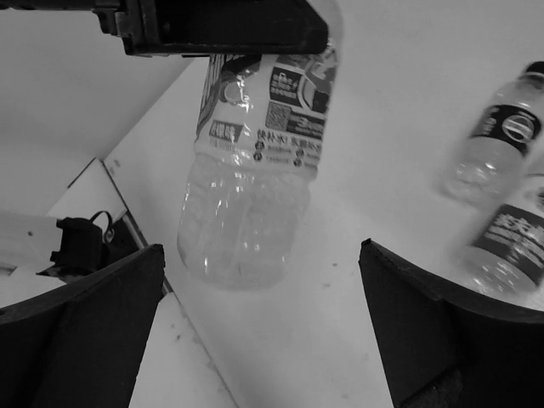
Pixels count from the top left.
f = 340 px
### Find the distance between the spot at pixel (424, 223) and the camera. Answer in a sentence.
In camera coordinates, the spot at pixel (424, 223) has a depth of 38.3 cm.

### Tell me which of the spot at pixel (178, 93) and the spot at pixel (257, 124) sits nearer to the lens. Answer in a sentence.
In the depth comparison of the spot at pixel (178, 93) and the spot at pixel (257, 124), the closer one is the spot at pixel (257, 124).

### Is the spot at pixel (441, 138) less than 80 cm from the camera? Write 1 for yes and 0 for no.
1

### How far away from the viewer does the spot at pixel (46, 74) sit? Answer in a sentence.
In this image, the depth of the spot at pixel (46, 74) is roughly 59.1 cm.

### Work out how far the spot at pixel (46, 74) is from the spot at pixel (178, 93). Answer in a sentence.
Going straight from the spot at pixel (46, 74) to the spot at pixel (178, 93) covers 23.0 cm.

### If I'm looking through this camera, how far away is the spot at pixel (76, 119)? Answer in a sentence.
Seen from the camera, the spot at pixel (76, 119) lies at a depth of 66.3 cm.

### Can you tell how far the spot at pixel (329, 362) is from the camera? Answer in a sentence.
From the viewpoint of this photo, the spot at pixel (329, 362) is 37.7 cm away.

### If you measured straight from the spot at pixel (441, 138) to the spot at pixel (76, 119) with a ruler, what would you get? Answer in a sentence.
Between the spot at pixel (441, 138) and the spot at pixel (76, 119), the distance is 65.8 cm.

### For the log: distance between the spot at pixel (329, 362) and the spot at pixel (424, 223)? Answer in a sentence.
The real-world distance between the spot at pixel (329, 362) and the spot at pixel (424, 223) is approximately 19.2 cm.

